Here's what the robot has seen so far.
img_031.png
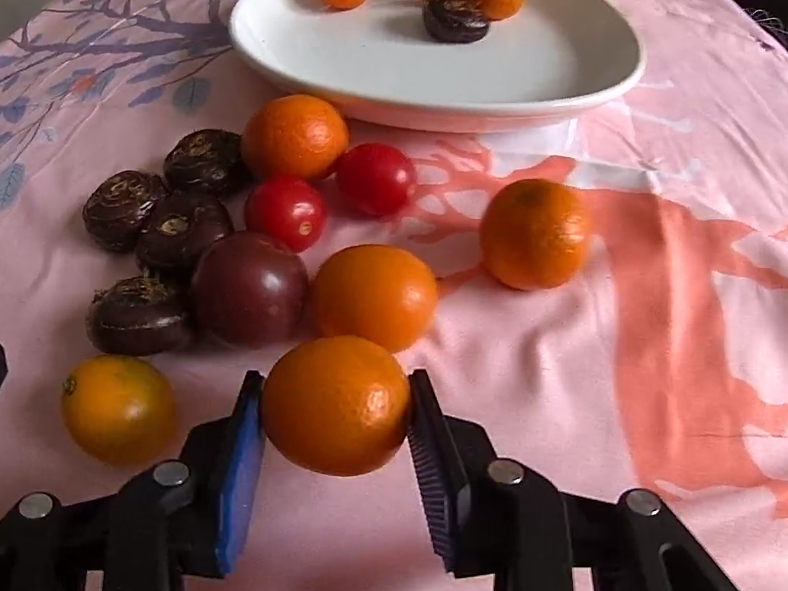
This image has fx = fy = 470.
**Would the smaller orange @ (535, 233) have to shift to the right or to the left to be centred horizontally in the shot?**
left

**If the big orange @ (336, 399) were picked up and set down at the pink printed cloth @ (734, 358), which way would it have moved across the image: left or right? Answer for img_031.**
right

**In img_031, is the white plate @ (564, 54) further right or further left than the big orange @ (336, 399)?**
right

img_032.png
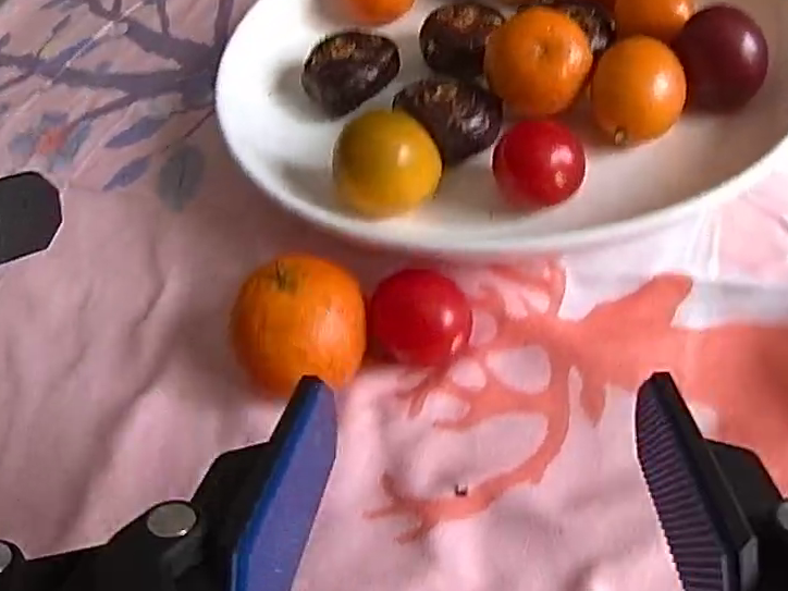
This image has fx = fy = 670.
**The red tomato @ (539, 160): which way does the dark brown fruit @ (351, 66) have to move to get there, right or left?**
right

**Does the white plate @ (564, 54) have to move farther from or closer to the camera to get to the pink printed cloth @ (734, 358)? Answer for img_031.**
closer

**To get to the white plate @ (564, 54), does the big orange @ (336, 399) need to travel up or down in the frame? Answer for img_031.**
up

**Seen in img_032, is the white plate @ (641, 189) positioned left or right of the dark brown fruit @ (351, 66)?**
right

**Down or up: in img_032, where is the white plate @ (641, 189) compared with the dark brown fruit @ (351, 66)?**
down

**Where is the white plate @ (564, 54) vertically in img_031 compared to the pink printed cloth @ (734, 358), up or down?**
up

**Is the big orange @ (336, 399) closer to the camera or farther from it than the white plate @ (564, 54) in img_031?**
closer

